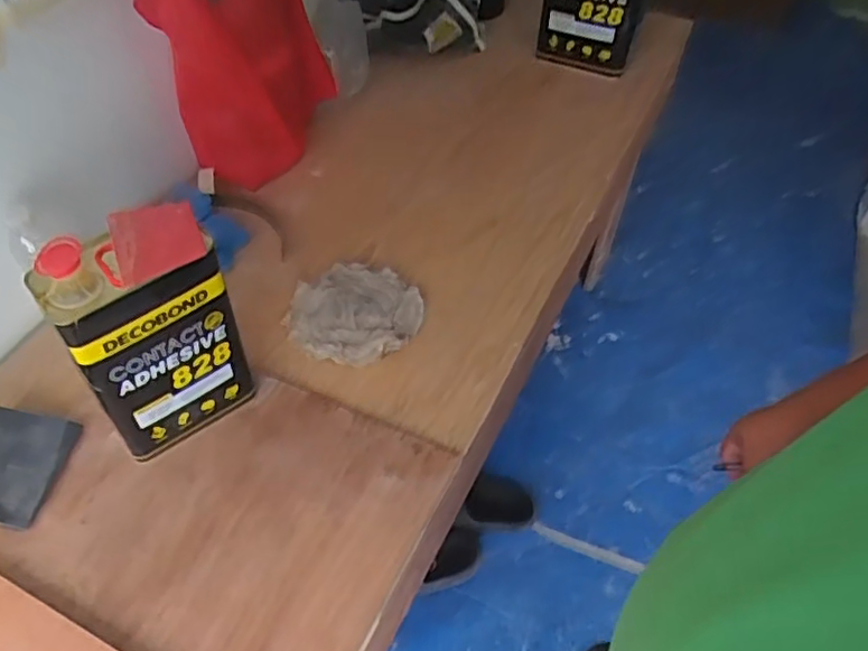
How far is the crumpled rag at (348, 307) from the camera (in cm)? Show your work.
Opposite edges: (287, 313), (425, 312)
Real size ≈ 18.7 cm
Size in the image = √((425 - 287)² + (313 - 312)²) = 138 px
Focal length ≈ 690 px
Depth = focal length × real size / size in the image = 690 × 18.7 / 138 = 93.5 cm
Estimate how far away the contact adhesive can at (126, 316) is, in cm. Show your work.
Opposite edges: (57, 236), (179, 442)
Real size ≈ 25.9 cm
Size in the image = √((179 - 57)² + (442 - 236)²) = 239 px
Depth = focal length × real size / size in the image = 690 × 25.9 / 239 = 74.8 cm
